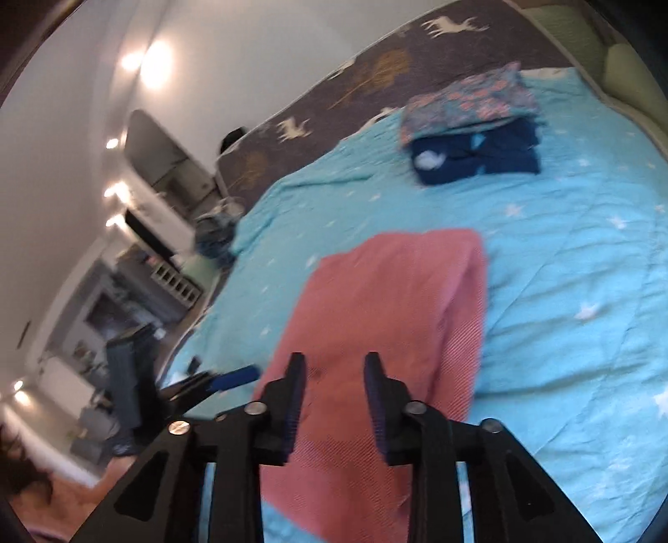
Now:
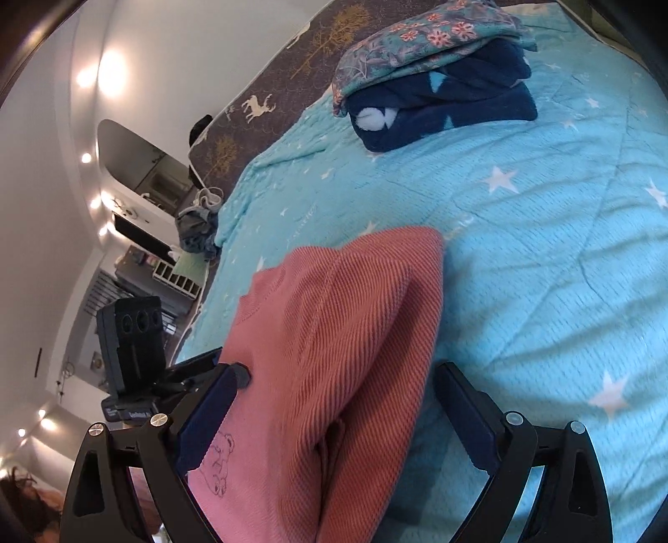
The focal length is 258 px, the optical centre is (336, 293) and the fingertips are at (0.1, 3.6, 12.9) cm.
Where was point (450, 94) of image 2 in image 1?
[484, 151]
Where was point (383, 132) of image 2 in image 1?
[432, 171]
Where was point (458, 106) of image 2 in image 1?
[488, 160]
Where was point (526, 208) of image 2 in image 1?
[528, 226]
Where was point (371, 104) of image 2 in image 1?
[428, 150]
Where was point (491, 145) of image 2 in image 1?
[508, 189]
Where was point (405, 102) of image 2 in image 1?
[452, 153]
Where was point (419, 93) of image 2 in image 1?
[463, 148]
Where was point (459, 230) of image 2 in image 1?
[486, 237]
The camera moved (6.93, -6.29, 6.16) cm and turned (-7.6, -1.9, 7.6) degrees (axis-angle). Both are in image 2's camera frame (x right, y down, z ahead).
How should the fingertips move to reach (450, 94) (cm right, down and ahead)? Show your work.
Match in image 1: (484, 151)
Lens distortion: too large to triangulate
Depth by eye ≈ 15.4 cm
Right of the camera ≈ 9.7 cm
Down from the camera ≈ -16.9 cm
Offset = (right, down, depth) - fingertips = (9.7, -16.9, 15.4) - (0.1, 3.6, 12.9) = (9.6, -20.5, 2.5) cm
Between the fingers? no
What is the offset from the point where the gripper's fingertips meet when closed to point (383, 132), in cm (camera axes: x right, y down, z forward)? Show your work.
Match in image 1: (432, 171)
Lens distortion: too large to triangulate
Depth by eye ≈ 21.8 cm
Right of the camera ≈ 4.7 cm
Down from the camera ≈ -16.1 cm
Offset = (right, down, depth) - fingertips = (4.7, -16.1, 21.8) - (0.1, 3.6, 12.9) = (4.6, -19.7, 8.9) cm
Between the fingers? no
